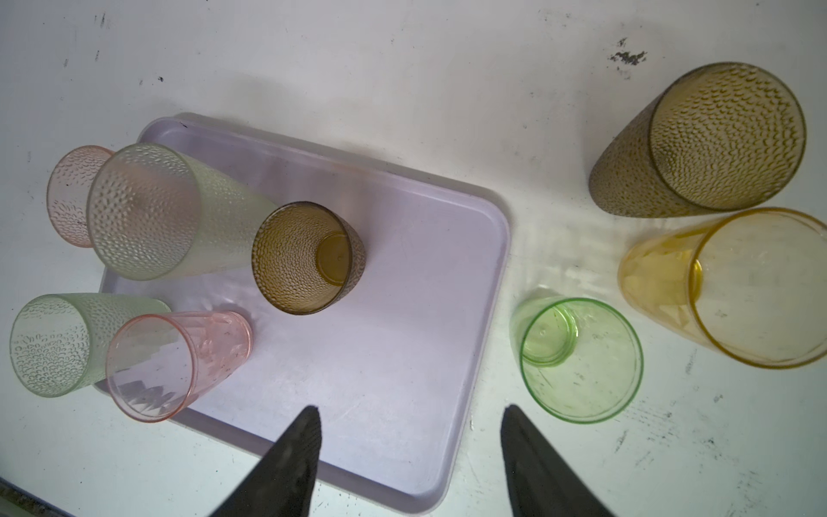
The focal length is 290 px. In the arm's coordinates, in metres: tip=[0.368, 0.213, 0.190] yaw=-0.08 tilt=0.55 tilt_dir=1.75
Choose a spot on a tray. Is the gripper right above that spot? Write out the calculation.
Tray: pixel (403, 358)
Where the gripper would land: (438, 324)
Gap right in the image ≈ -0.033 m
Gap up in the image ≈ -0.030 m
Image right, in the arm's axes = (cos(yaw), sin(yaw)) = (cos(-0.08), sin(-0.08)) = (0.997, -0.080)
Image up, in the arm's axes = (-sin(yaw), cos(yaw)) = (0.080, 0.997)
Move = gap right · image right + gap up · image up = -0.033 · (0.997, -0.080) + (-0.030) · (0.080, 0.997) = (-0.035, -0.027) m
New position = tip + move = (0.368, 0.213) + (-0.035, -0.027) = (0.333, 0.186) m
Length of the move = √((-0.035)² + (-0.027)²) = 0.044 m
Lined up (within 0.02 m)? 0.044 ≥ 0.02, so no
